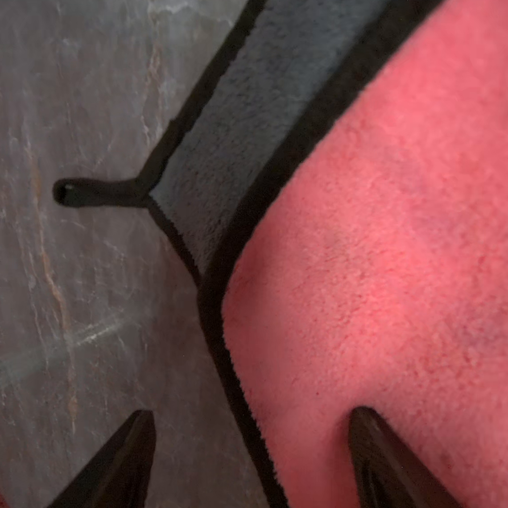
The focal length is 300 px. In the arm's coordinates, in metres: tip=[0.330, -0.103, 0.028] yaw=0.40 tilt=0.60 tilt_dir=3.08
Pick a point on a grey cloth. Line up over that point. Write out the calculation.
Grey cloth: pixel (310, 23)
Where the gripper would land: (274, 395)
Offset right in the image: about 0.007 m
Offset up in the image: about 0.110 m
Image right, in the arm's axes = (cos(yaw), sin(yaw)) = (cos(0.40), sin(0.40)) = (0.921, 0.389)
Image up, in the arm's axes = (-sin(yaw), cos(yaw)) = (-0.389, 0.921)
Move = offset right * image right + offset up * image up = 0.007 * (0.921, 0.389) + 0.110 * (-0.389, 0.921) = (-0.036, 0.104) m
Target = tip + move = (0.330, -0.103) + (-0.036, 0.104) = (0.294, 0.001) m
Length of the move = sqrt((-0.036)^2 + 0.104^2) = 0.110 m
Lined up before moving (within 0.02 m)? 0.110 >= 0.02, so no
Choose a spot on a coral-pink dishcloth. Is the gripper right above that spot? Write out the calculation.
Coral-pink dishcloth: pixel (456, 285)
Where the gripper would land: (274, 395)
Offset right in the image: about 0.048 m
Offset up in the image: about 0.047 m
Image right, in the arm's axes = (cos(yaw), sin(yaw)) = (cos(0.40), sin(0.40)) = (0.921, 0.389)
Image up, in the arm's axes = (-sin(yaw), cos(yaw)) = (-0.389, 0.921)
Move = offset right * image right + offset up * image up = 0.048 * (0.921, 0.389) + 0.047 * (-0.389, 0.921) = (0.026, 0.062) m
Target = tip + move = (0.330, -0.103) + (0.026, 0.062) = (0.356, -0.041) m
Length of the move = sqrt(0.026^2 + 0.062^2) = 0.067 m
Lined up (within 0.02 m)? 0.067 >= 0.02, so no
